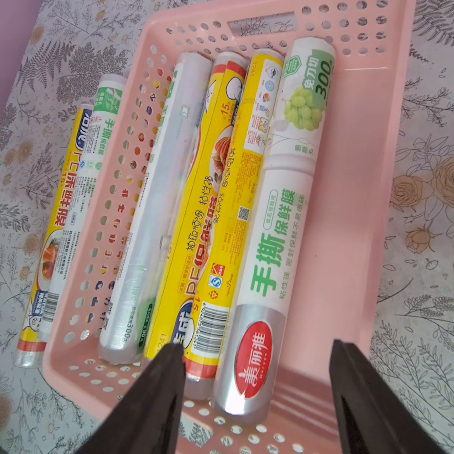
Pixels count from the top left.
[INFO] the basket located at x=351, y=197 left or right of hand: right
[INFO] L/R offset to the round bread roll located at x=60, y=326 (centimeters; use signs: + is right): Round bread roll not visible
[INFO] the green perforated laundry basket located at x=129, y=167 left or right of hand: Not in frame
